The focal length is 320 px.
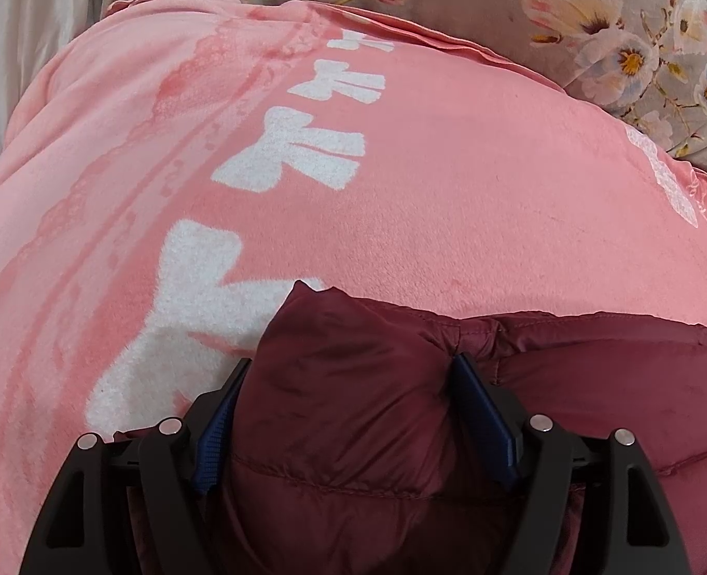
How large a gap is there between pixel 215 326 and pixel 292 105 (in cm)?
21.7

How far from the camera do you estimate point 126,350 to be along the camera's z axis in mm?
107

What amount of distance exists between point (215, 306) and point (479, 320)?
0.117 m

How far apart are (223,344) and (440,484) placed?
0.095 metres

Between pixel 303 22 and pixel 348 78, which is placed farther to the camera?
pixel 303 22

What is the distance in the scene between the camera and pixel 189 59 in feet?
0.744

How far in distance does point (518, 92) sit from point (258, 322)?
1.438 ft

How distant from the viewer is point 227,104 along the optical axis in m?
0.248

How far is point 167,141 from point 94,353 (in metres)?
0.185

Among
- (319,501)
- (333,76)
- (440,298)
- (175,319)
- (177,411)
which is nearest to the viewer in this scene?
(319,501)

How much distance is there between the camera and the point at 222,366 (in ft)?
0.373

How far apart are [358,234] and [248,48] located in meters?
0.278

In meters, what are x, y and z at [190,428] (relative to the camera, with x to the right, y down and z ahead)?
(-0.045, 0.040, 0.074)

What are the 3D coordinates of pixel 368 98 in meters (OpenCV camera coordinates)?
(0.015, -0.188, 0.277)

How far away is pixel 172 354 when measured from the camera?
11.1 cm

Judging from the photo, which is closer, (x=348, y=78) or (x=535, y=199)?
(x=535, y=199)

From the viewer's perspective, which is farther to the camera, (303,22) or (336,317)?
(303,22)

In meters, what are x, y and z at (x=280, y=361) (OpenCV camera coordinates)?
(-0.024, 0.025, 0.102)

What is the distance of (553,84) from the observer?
40.3 cm

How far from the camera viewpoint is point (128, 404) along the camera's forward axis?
95 mm

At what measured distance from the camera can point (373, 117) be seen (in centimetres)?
25.4

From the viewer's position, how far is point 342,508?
3.09 inches

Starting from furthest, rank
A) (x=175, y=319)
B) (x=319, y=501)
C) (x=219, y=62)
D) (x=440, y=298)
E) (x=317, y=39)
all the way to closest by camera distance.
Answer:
(x=317, y=39)
(x=219, y=62)
(x=440, y=298)
(x=175, y=319)
(x=319, y=501)
